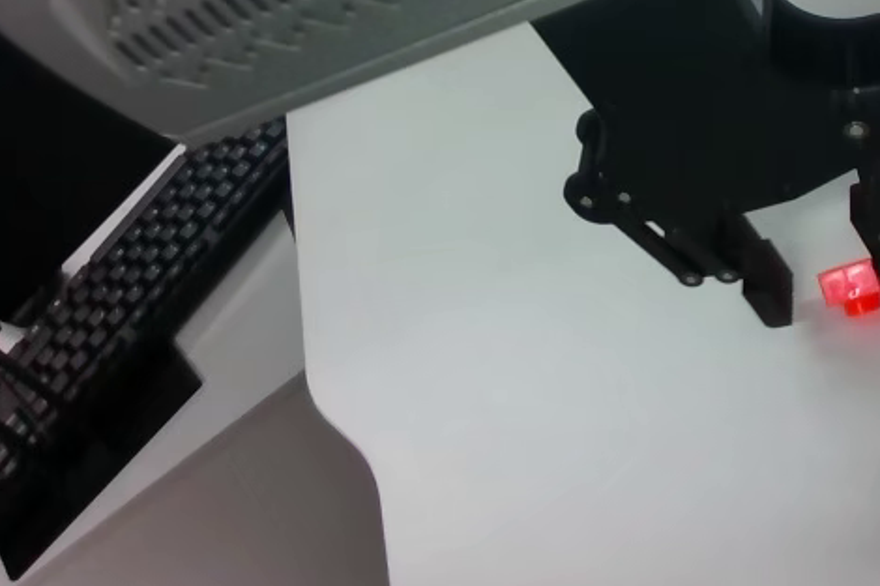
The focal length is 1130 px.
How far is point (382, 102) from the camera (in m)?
0.480
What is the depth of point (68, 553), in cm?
71.4
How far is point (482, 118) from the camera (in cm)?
44.0
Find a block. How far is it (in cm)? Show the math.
Position in the image: (852, 285)
Opposite edges: (845, 264), (860, 316)
Apparent span = √((860 − 845)² + (316 − 264)²) = 54 px
Real span ≈ 1.5 cm
Depth = focal length × real span ÷ apparent span = 1130 × 1.5 ÷ 54 = 31.4 cm
